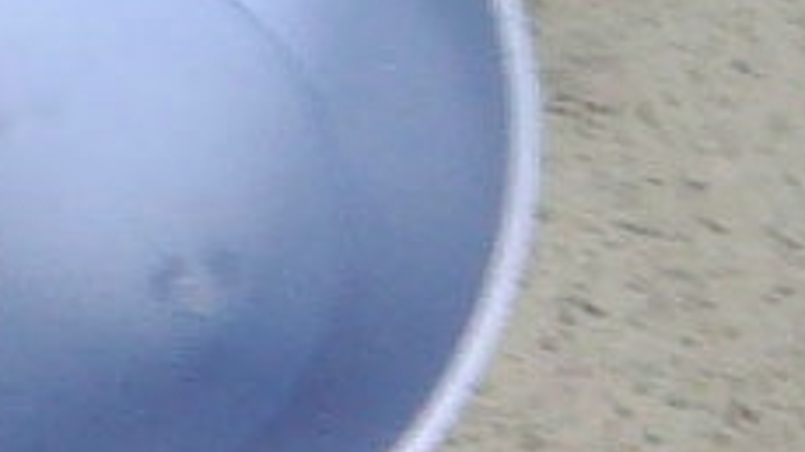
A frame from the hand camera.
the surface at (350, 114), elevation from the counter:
0.015 m
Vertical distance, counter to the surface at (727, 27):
0.000 m
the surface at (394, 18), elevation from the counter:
0.041 m
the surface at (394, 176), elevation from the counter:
0.026 m
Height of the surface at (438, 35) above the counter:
0.051 m
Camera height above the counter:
0.305 m
